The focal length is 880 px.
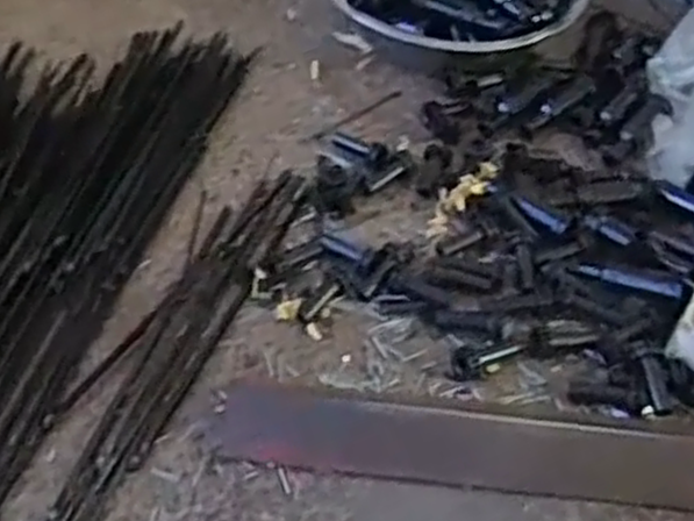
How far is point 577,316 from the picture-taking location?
50.6cm

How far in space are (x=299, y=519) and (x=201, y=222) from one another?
0.656 feet

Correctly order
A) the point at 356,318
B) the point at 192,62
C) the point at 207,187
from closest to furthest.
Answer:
1. the point at 356,318
2. the point at 207,187
3. the point at 192,62

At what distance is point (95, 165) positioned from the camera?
0.537 metres

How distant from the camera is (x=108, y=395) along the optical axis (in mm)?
454

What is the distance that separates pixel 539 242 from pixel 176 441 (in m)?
0.244

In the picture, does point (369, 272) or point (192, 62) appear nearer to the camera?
point (369, 272)

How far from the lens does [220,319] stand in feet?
1.605

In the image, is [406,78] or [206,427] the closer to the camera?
[206,427]

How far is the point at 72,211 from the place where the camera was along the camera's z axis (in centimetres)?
51.1

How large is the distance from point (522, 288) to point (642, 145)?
172 mm

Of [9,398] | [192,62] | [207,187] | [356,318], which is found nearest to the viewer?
[9,398]

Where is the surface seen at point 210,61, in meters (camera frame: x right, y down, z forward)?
(-0.100, -0.147, 0.638)

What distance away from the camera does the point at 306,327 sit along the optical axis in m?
0.491

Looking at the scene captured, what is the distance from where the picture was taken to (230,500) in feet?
1.380

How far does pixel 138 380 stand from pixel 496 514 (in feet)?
0.635

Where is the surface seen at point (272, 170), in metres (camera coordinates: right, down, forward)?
(-0.049, -0.059, 0.573)

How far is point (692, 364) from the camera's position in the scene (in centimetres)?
47.9

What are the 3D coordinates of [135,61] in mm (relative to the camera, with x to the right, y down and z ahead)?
(-149, -141, 610)

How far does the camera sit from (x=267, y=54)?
0.664m

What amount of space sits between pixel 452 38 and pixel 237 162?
17.8 centimetres

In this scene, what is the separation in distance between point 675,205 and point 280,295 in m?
0.260

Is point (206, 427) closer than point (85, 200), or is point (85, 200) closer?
point (206, 427)
